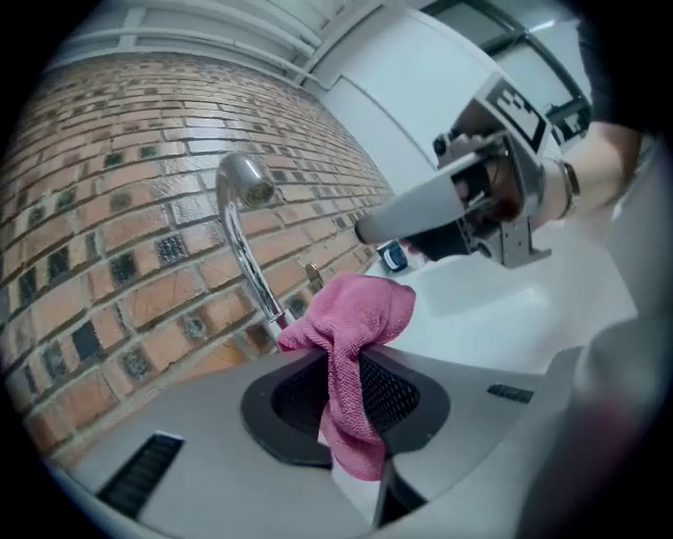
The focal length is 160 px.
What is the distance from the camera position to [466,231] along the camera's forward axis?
13.0cm

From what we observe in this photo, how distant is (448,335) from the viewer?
0.901 ft

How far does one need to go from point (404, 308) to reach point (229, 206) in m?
0.197

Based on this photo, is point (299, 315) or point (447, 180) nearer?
point (447, 180)

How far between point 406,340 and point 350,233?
356 millimetres

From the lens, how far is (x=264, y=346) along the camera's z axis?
222 millimetres

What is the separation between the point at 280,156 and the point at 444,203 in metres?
0.513

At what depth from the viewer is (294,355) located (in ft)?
0.285

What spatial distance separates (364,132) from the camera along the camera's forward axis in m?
1.163

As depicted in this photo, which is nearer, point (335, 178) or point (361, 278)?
point (361, 278)

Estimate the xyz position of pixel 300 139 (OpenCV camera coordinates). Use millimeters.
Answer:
(-160, -527, 544)

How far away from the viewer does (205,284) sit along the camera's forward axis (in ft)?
0.638

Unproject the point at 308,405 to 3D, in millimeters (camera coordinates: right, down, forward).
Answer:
(-18, 86, 78)

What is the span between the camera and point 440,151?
11.9 cm

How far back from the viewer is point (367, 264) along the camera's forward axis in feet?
1.675

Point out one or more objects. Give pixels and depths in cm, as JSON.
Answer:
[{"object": "cloth", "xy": [361, 315], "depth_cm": 10.4}, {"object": "faucet", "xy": [238, 240], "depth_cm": 17.2}]

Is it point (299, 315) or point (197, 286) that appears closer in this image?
point (197, 286)

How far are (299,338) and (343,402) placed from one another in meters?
0.055
